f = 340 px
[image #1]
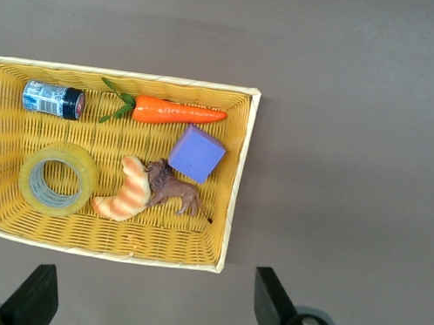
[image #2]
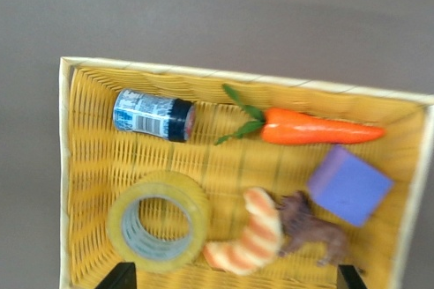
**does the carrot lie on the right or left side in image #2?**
right

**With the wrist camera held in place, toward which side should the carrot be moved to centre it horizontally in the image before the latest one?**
right

